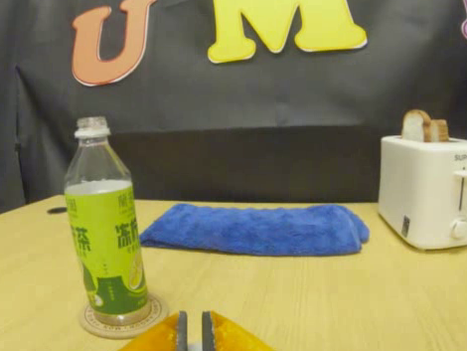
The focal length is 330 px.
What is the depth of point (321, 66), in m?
0.586
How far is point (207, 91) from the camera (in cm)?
73.2
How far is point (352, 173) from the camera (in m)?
0.626
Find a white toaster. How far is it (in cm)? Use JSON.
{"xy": [435, 174], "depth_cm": 33.4}
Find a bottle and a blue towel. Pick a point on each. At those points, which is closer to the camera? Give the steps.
Bottle: pixel (99, 182), depth ≈ 26.9 cm
Blue towel: pixel (320, 229), depth ≈ 48.9 cm
Depths: 26.9 < 48.9
Closer: bottle
